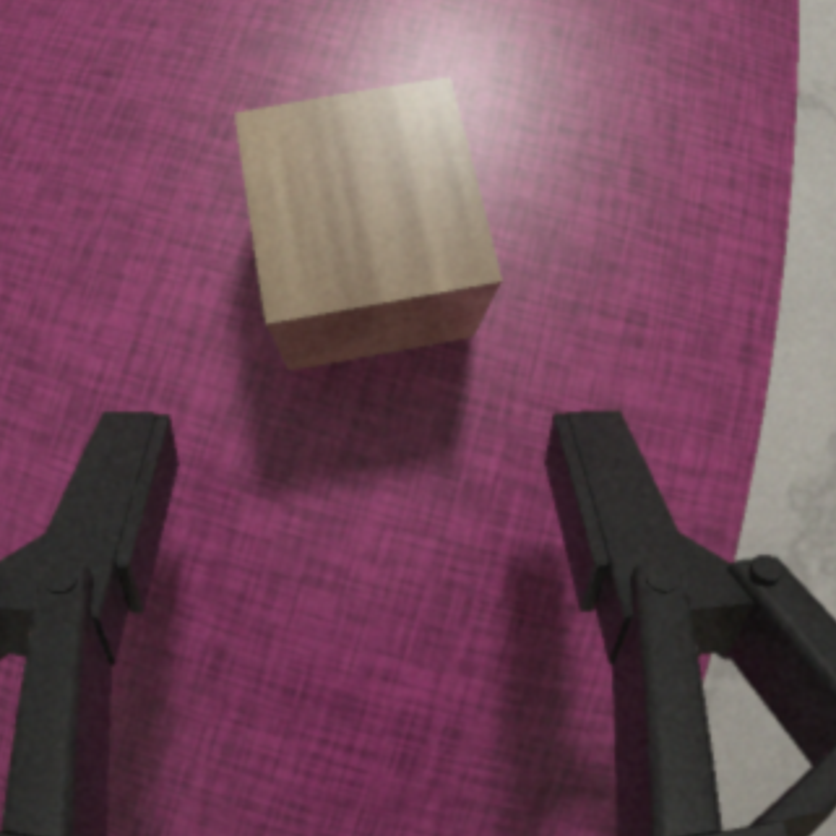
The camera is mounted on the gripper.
Input: What's the sideways correction so the jaws line up with the point at x=175, y=66, in millimeters? Digits only. Positive means right.
Output: -44
Input: Shift needed to aim at the cube, excluding any forward motion, in millimeters? Digits only. Positive means right and down.
Output: (1, -29)
Input: How far the fingers are from the point at x=615, y=63, in millimeters? Digits only.
Output: 112
Input: How much more must the gripper move forward for its fingers to be level with the cube, in millimeters? Digits only.
Output: 20
